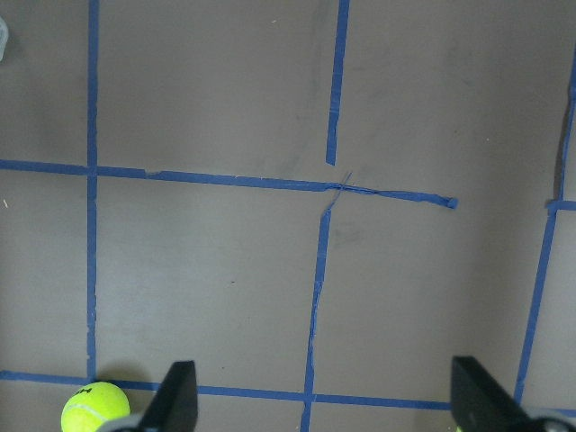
Prompt: the surface at (17, 412) or the surface at (166, 17) nearer to camera
Response: The surface at (166, 17) is closer.

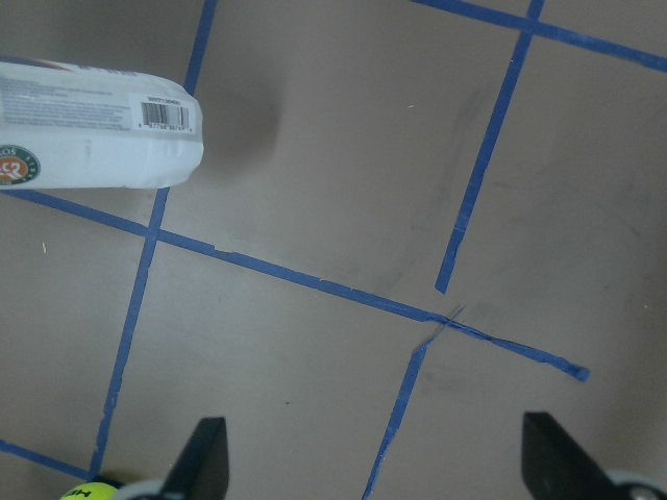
Prompt: the surface at (265, 463) or the surface at (579, 458) nearer to camera
Response: The surface at (579, 458) is closer.

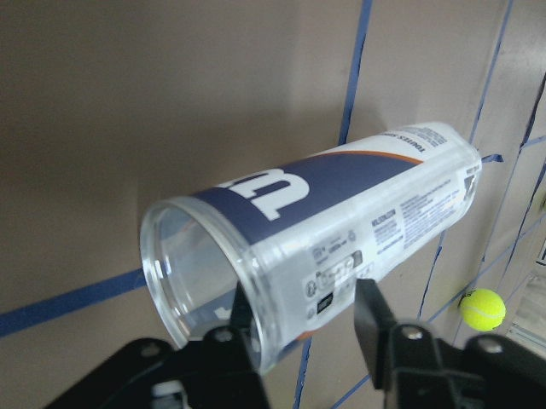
Prompt: the surface at (523, 263) or the surface at (206, 129) nearer to camera
Response: The surface at (206, 129) is closer.

